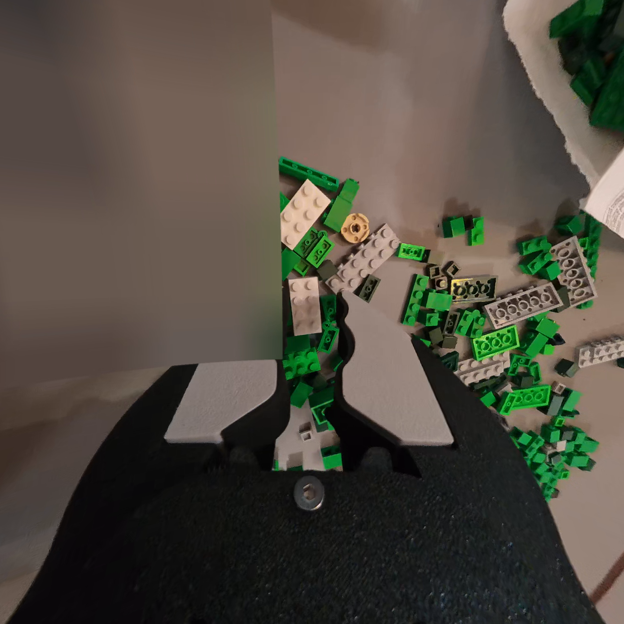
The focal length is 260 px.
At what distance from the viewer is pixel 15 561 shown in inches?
6.49

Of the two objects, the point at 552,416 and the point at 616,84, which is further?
the point at 552,416

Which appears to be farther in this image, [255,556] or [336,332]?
[336,332]

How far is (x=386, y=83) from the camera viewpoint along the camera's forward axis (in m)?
0.134

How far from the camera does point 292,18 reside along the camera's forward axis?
12.1 cm

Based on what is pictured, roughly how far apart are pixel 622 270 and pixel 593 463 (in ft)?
0.514

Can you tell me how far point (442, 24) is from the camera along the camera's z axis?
0.131 meters

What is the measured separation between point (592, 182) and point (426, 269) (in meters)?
0.088

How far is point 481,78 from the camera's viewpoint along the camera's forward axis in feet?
0.458

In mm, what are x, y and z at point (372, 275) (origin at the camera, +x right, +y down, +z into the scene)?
(35, -21, 151)

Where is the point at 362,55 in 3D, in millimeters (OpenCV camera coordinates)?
(25, -126, 129)

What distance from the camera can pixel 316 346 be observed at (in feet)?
0.526

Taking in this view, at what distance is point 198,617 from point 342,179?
15.9 centimetres

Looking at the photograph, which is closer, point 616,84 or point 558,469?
point 616,84

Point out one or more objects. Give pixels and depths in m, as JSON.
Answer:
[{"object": "tan round plate", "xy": [354, 227], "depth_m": 0.147}, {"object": "light grey plate", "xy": [366, 258], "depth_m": 0.148}]

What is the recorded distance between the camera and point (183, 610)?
0.122 feet

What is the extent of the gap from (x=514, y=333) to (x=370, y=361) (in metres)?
0.151

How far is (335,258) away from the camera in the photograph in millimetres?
152
